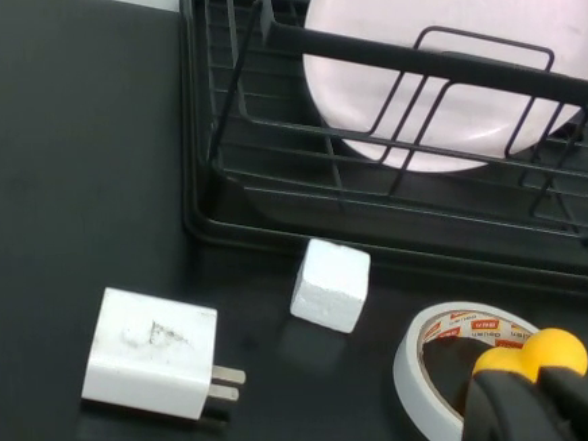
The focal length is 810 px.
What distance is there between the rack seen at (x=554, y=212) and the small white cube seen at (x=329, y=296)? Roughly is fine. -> 192 mm
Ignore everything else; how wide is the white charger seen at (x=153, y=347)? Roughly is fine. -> 72 mm
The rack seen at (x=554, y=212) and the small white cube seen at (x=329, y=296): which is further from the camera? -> The rack
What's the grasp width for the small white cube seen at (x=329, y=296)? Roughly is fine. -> 35 mm
